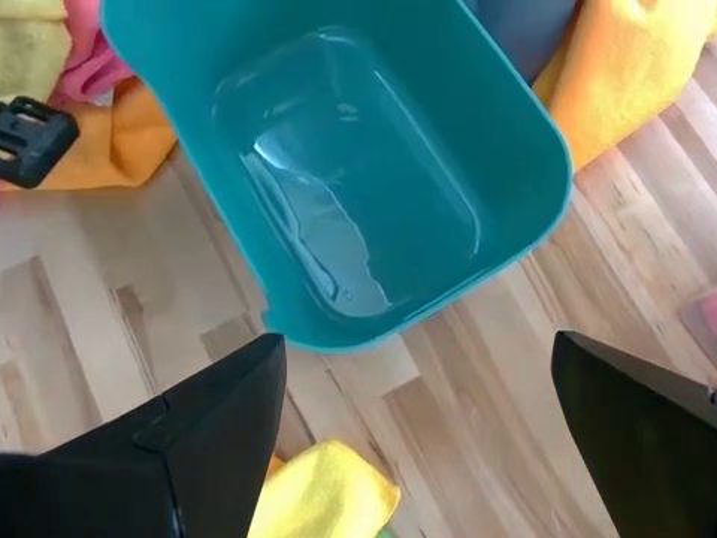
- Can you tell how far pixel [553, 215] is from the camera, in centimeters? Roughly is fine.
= 25
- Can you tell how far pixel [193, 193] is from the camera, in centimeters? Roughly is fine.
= 40
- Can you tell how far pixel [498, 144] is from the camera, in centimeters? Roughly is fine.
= 31
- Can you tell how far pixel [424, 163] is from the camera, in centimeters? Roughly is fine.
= 38
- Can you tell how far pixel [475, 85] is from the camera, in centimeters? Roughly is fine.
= 30
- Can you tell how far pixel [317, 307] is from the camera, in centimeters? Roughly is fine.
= 36
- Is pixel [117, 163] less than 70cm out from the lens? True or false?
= True.
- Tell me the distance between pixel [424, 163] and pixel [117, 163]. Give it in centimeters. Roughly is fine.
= 24
